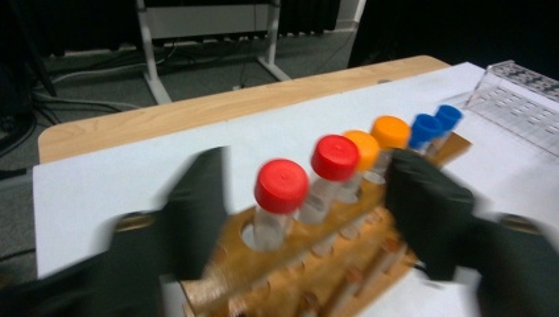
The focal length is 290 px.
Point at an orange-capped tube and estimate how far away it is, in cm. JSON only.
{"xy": [390, 131], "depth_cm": 15.8}
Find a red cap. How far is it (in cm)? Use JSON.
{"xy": [282, 180], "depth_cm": 11.6}
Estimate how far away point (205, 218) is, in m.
0.07
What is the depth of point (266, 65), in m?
1.91
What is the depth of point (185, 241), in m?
0.07
